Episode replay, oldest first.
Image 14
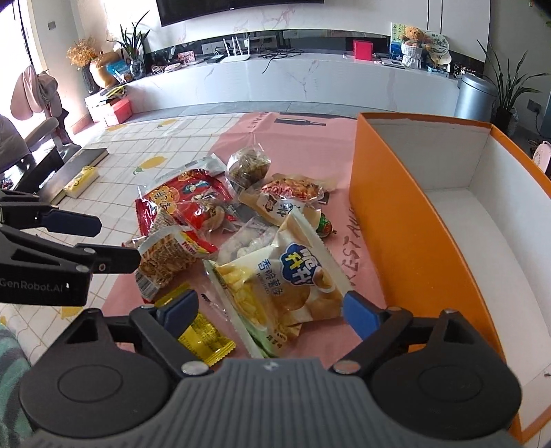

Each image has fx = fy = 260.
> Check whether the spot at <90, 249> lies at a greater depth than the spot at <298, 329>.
no
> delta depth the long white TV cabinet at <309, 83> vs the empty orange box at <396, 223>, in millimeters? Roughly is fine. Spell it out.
one thousand two hundred forty-seven millimetres
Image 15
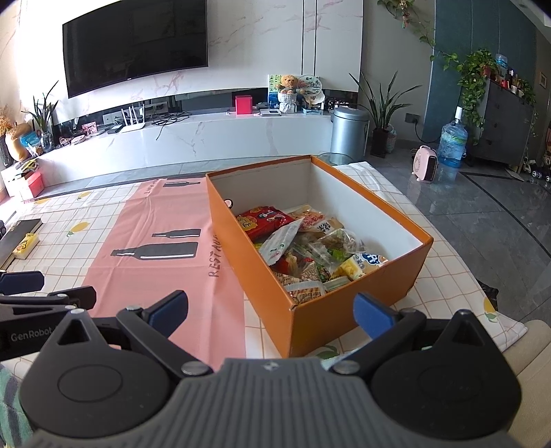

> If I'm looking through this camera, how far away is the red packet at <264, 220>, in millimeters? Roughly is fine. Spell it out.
four hundred fifty-six millimetres
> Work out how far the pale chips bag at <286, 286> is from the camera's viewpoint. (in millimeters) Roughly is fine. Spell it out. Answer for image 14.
one hundred ninety millimetres
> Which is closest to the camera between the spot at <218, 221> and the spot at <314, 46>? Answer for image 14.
the spot at <218, 221>
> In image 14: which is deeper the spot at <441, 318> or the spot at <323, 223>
the spot at <323, 223>
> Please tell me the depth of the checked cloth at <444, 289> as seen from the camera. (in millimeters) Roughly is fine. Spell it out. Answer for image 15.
three hundred fifty-eight millimetres
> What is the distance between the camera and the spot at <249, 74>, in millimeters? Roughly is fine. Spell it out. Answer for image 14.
one thousand four hundred seventy-seven millimetres
